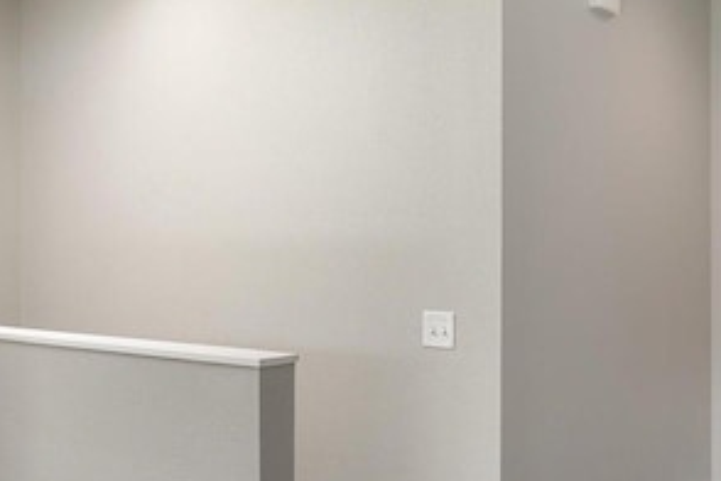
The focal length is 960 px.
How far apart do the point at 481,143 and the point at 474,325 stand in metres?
0.56

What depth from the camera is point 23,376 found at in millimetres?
2711

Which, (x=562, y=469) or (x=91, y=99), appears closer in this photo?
(x=562, y=469)

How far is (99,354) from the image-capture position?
2.49 metres

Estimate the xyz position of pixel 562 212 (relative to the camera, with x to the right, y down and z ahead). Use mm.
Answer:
(683, -93, 3288)

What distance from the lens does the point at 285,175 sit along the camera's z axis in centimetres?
352

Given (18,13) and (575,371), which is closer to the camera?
(575,371)

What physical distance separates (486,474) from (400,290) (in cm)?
65

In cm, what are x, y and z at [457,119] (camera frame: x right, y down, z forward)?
(30, -38, 304)

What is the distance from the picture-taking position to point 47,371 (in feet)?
8.64

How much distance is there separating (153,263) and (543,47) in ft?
5.99

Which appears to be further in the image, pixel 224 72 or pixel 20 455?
pixel 224 72

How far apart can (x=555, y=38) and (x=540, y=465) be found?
1.42 m

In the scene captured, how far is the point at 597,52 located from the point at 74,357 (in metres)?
2.16

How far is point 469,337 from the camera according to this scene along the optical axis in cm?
300

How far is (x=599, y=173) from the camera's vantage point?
3551mm

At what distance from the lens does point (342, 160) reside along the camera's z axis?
3352 millimetres

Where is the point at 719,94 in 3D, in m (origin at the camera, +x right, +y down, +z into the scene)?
(1.69, -0.68, 4.62)

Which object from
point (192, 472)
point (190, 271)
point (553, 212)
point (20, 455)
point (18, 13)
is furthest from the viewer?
point (18, 13)

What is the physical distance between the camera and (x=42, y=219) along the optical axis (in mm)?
4534

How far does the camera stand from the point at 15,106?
464cm

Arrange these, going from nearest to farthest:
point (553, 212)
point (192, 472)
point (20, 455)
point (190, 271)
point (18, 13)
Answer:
1. point (192, 472)
2. point (20, 455)
3. point (553, 212)
4. point (190, 271)
5. point (18, 13)

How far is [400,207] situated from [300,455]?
1.01 m
